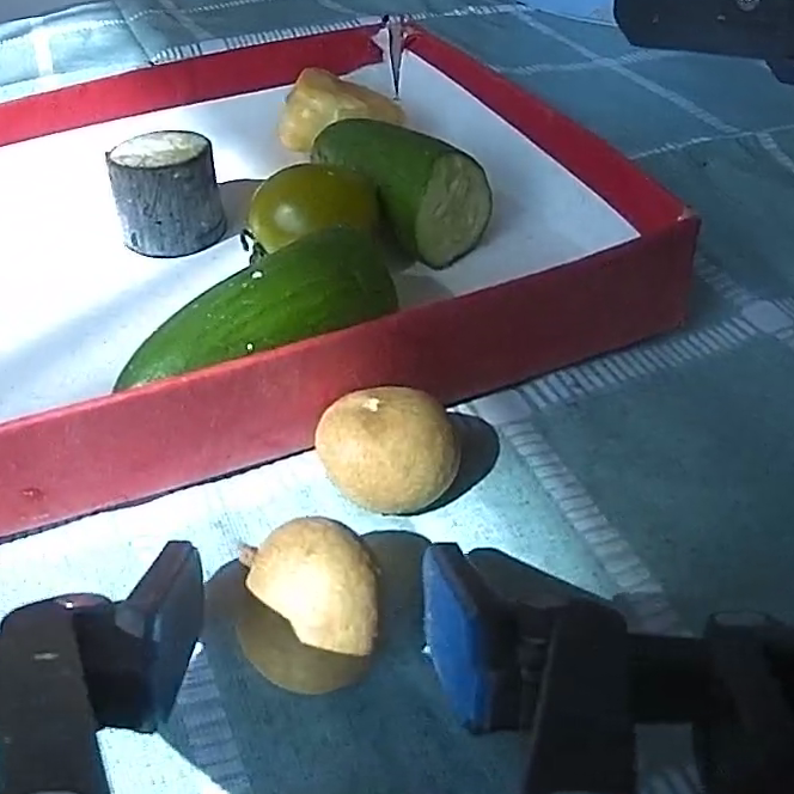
<question>If the robot picked up the round tan fruit near (388, 445), would it need to carry it left or right to reach the red-rimmed white tray near (68, 445)?</question>
<answer>left</answer>
<question>From this view, does the round tan fruit near (388, 445) appear narrower than 1 centimetre? Return a boolean.</question>
<answer>false</answer>
